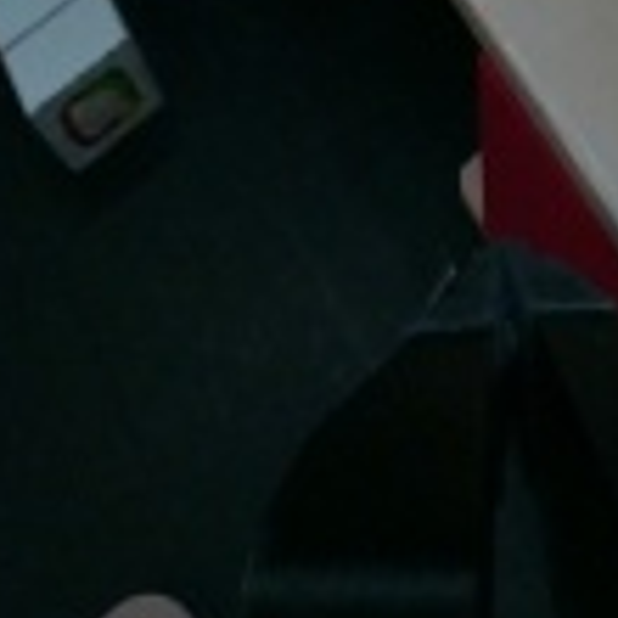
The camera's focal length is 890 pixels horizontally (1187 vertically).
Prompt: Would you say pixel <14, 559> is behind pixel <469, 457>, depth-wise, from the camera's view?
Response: Yes.

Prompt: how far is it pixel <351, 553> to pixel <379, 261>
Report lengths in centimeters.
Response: Just about 20.9 cm.

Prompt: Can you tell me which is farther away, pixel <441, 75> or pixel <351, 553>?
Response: Pixel <441, 75> is the farther one.

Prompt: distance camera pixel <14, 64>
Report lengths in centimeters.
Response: 28.4 cm.

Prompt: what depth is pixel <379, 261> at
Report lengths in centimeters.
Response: Close to 28.3 cm.

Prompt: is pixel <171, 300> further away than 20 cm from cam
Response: Yes.

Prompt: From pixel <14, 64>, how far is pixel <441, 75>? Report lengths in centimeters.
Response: I'd say 13.4 cm.

